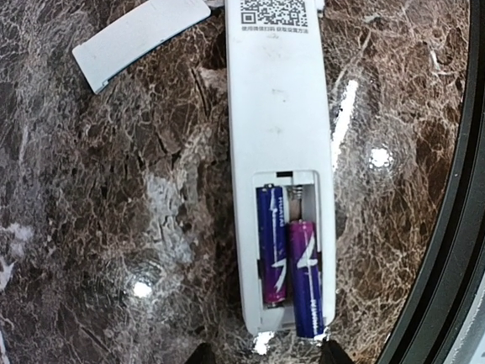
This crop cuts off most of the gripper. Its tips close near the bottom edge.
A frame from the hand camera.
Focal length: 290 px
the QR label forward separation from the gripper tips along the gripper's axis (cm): 5.0
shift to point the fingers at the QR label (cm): left by 0.1, up by 11.4
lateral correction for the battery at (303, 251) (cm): right by 1.2
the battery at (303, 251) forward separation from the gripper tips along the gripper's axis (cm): 2.1
